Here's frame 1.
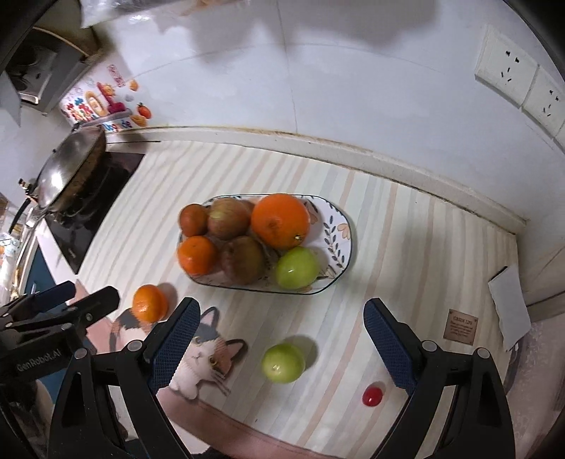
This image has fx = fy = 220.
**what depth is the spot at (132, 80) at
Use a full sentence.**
Along the camera's viewing axis, the spot at (132, 80) is 33.3 cm out.

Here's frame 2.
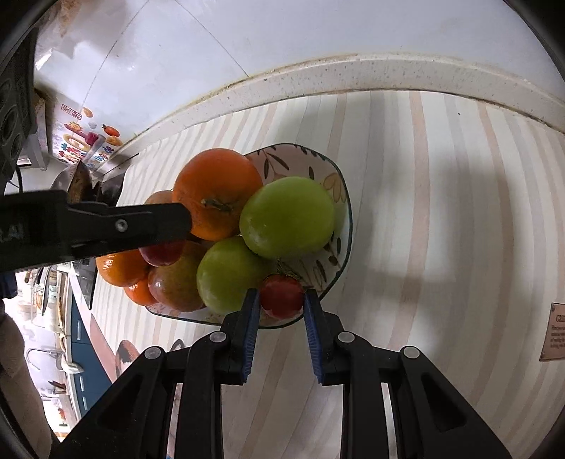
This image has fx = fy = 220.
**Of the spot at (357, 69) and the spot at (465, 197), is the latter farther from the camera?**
No

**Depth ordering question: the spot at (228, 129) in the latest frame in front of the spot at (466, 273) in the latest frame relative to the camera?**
No

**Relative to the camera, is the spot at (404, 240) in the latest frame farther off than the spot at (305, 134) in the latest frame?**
No

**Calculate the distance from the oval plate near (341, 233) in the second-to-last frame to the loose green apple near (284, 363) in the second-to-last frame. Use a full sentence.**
Measured point to point, the oval plate near (341, 233) in the second-to-last frame and the loose green apple near (284, 363) in the second-to-last frame are 19.8 cm apart.

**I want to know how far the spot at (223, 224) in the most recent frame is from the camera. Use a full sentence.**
The camera is separated from the spot at (223, 224) in the most recent frame by 14.4 cm.

